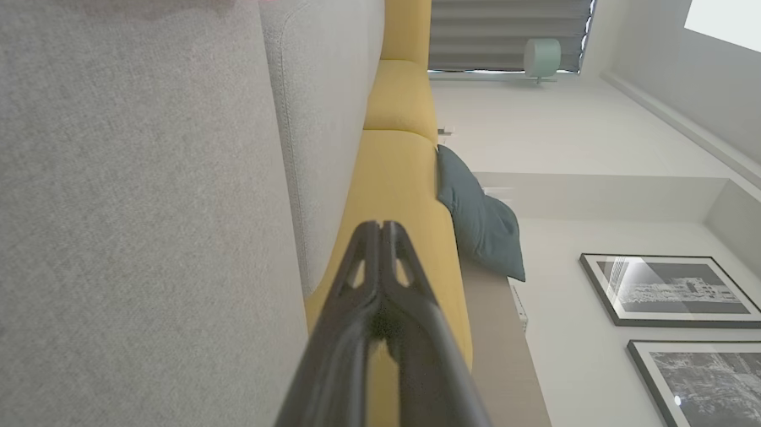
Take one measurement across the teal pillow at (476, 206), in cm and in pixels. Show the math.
Physical size ≈ 45.8 cm
Endpoints: (457, 156), (503, 274)
Size in the image = √((503 - 457)² + (274 - 156)²) = 127 px
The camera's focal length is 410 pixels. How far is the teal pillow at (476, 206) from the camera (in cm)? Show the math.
Distance from the camera = focal length · physical size / size in the image = 410 · 45.8 / 127 = 147.9 cm
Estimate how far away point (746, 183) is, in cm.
199.3
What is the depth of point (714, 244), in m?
2.027
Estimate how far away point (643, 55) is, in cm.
318.7
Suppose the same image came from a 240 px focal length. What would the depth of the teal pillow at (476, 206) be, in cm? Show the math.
Distance from the camera = focal length · physical size / size in the image = 240 · 45.8 / 127 = 86.6 cm
